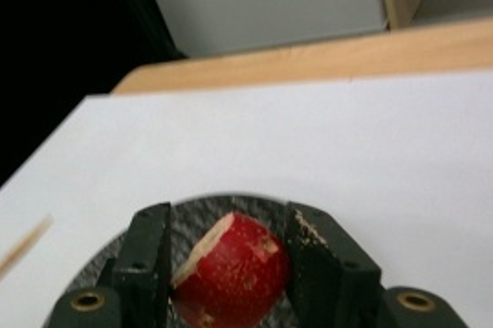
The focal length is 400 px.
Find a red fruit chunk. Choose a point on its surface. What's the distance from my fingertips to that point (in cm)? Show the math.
Where the fingertips would meet: at (226, 224), depth ~ 11.2 cm
Red fruit chunk: at (230, 281), depth ~ 9.0 cm
Ahead = object depth - fingertip depth = 9.0 - 11.2 = -2.2 cm
Right of the fingertips ~ -0.1 cm
Down from the fingertips ~ 1.1 cm
Distance = sqrt(ahead**2 + right**2 + down**2) = sqrt((-2.2)**2 + (-0.1)**2 + 1.1**2) = 2.5 cm
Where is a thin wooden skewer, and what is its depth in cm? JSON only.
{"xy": [26, 242], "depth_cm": 41.1}
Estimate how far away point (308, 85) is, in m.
0.349
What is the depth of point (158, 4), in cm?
151.2
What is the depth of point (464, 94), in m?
0.259
